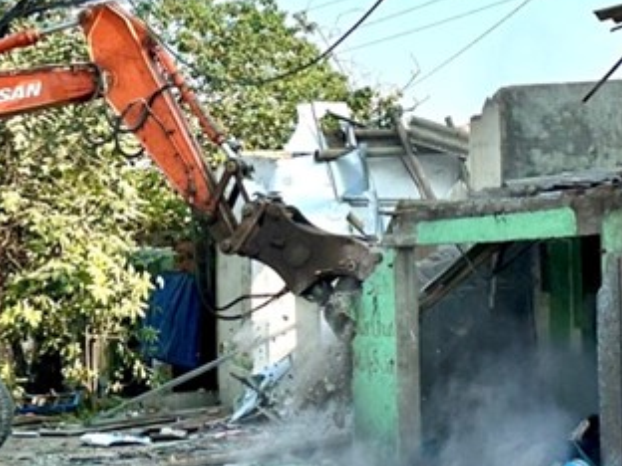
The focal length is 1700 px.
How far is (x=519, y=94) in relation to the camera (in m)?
21.3

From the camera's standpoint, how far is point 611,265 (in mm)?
15085

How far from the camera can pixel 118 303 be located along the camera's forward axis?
85.7ft

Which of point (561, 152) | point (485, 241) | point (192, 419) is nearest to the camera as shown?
point (485, 241)

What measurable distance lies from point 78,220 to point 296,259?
1160cm

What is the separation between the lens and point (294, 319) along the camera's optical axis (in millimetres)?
25274

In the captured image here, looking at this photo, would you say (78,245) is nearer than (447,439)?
No

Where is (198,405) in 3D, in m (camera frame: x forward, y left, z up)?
(27.68, 1.80, -2.77)

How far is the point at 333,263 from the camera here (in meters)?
15.2

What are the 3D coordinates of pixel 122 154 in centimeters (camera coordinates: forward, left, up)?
(2729, 301, 127)

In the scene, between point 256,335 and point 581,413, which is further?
point 256,335

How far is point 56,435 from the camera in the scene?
24272 millimetres

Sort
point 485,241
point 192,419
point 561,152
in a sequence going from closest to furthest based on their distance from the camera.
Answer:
point 485,241
point 561,152
point 192,419

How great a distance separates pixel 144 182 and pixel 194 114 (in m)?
12.9

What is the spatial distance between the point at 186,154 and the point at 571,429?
4825mm

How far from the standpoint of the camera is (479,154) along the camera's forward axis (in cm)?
2213

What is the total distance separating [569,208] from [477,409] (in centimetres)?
393

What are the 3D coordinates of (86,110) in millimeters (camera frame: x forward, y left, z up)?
(27019, 3549, 1949)

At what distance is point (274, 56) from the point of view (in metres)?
39.0

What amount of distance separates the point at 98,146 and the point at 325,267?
12.5 metres

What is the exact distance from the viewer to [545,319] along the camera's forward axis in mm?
19430

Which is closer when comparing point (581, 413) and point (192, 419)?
point (581, 413)

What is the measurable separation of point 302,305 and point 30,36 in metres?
7.06
